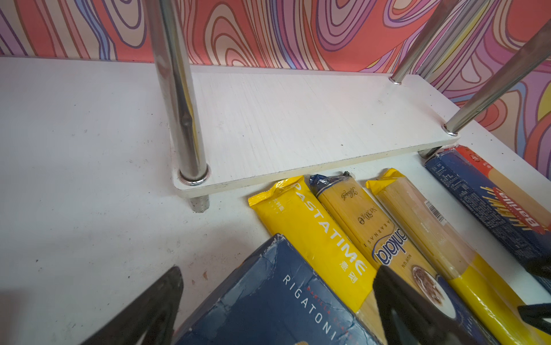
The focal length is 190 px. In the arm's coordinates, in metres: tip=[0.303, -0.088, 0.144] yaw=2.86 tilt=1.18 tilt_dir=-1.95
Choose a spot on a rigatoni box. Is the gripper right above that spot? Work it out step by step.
Rigatoni box: at (268, 299)
Spot straight below the gripper: (256, 303)
Offset right in the image ≈ 0.009 m
Offset up in the image ≈ 0.003 m
Image right, in the arm's axes = (cos(yaw), sin(yaw)) = (cos(2.86), sin(2.86)) = (-0.961, 0.278)
Image up, in the arm's axes = (-sin(yaw), cos(yaw)) = (-0.278, -0.961)
Move = offset right * image right + offset up * image up = 0.009 * (-0.961, 0.278) + 0.003 * (-0.278, -0.961) = (-0.009, 0.000) m
Goal = tip + move = (0.303, -0.088) + (-0.009, 0.000) = (0.294, -0.088) m
Length of the move = sqrt((-0.009)^2 + 0.000^2) = 0.009 m
Lined up (within 0.02 m)? 0.009 < 0.02, so yes
